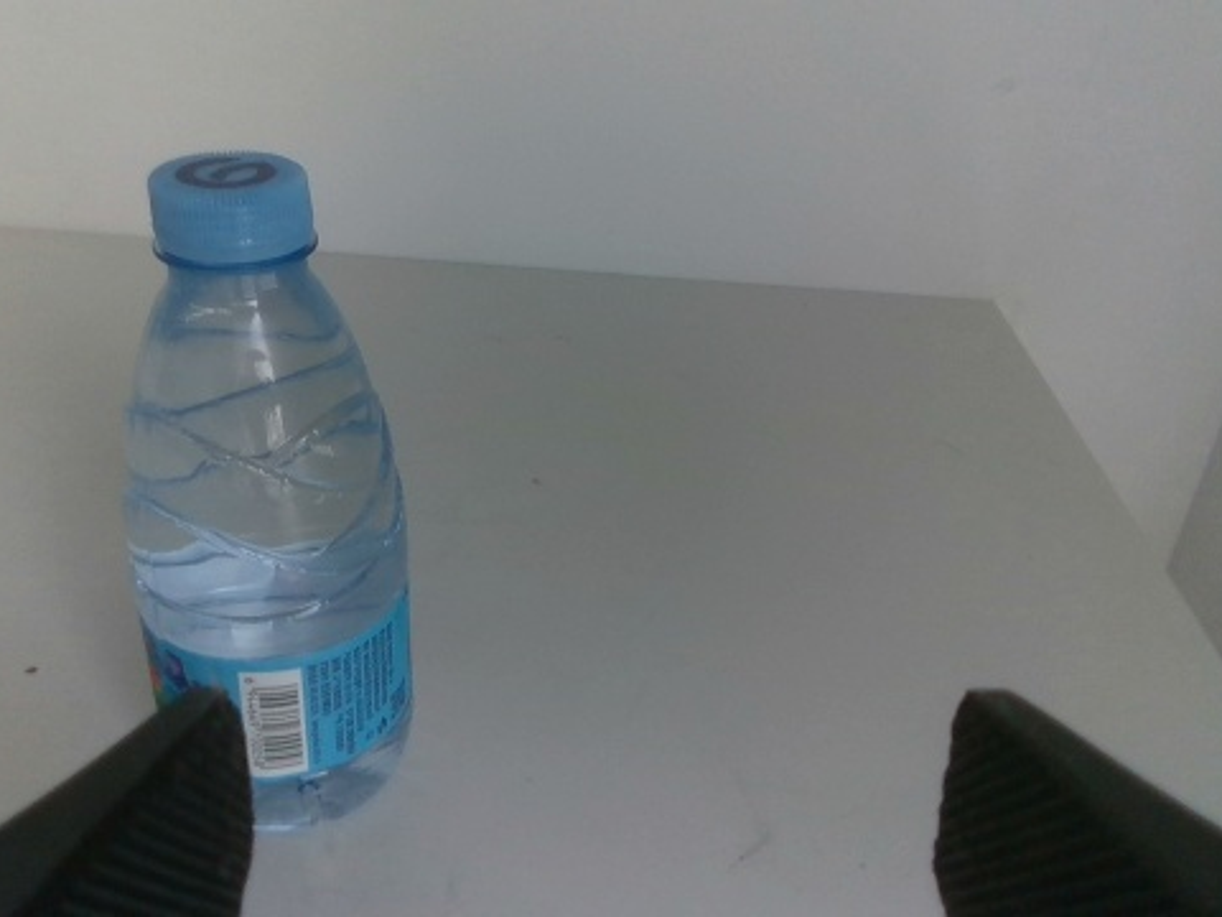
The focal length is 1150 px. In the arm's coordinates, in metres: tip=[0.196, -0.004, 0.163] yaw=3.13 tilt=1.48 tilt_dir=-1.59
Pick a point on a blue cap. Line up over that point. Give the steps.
Blue cap: pixel (232, 220)
Where the gripper would land: below the picture
Gap right in the picture ≈ -0.064 m
Gap up in the picture ≈ 0.118 m
Picture right, in the arm's axes = (cos(yaw), sin(yaw)) = (cos(3.13), sin(3.13)) = (-1.000, 0.012)
Picture up, in the arm's axes = (-sin(yaw), cos(yaw)) = (-0.012, -1.000)
Move = gap right × picture right + gap up × picture up = -0.064 × (-1.000, 0.012) + 0.118 × (-0.012, -1.000) = (0.063, -0.119) m
New position = tip + move = (0.196, -0.004) + (0.063, -0.119) = (0.259, -0.123) m
Distance to move = √(0.063² + (-0.119)²) = 0.135 m
Lined up to begin with (within 0.02 m)? 0.135 ≥ 0.02, so no
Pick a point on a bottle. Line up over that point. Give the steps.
Bottle: pixel (263, 497)
Where the gripper would land: below the picture
Gap right in the picture ≈ -0.063 m
Gap up in the picture ≈ 0.121 m
Picture right, in the arm's axes = (cos(yaw), sin(yaw)) = (cos(3.13), sin(3.13)) = (-1.000, 0.012)
Picture up, in the arm's axes = (-sin(yaw), cos(yaw)) = (-0.012, -1.000)
Move = gap right × picture right + gap up × picture up = -0.063 × (-1.000, 0.012) + 0.121 × (-0.012, -1.000) = (0.062, -0.122) m
New position = tip + move = (0.196, -0.004) + (0.062, -0.122) = (0.258, -0.126) m
Distance to move = √(0.062² + (-0.122)²) = 0.137 m
Lined up to begin with (within 0.02 m)? 0.137 ≥ 0.02, so no
